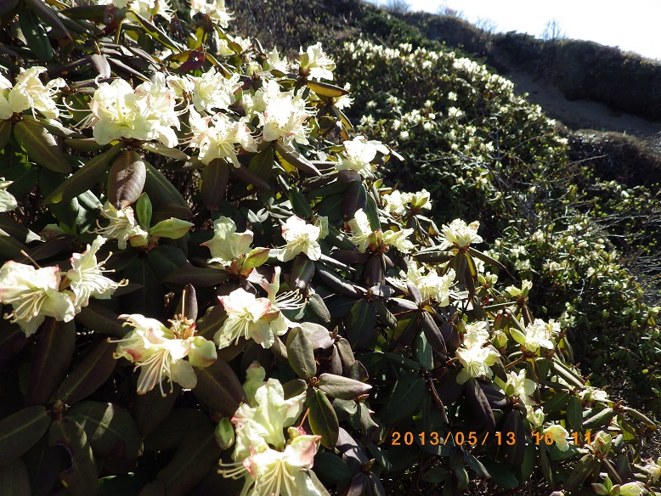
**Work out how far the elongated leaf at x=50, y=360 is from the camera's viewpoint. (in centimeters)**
About 32.1 cm

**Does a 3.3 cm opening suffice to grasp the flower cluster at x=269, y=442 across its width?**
No

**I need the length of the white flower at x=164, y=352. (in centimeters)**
About 5.4 cm

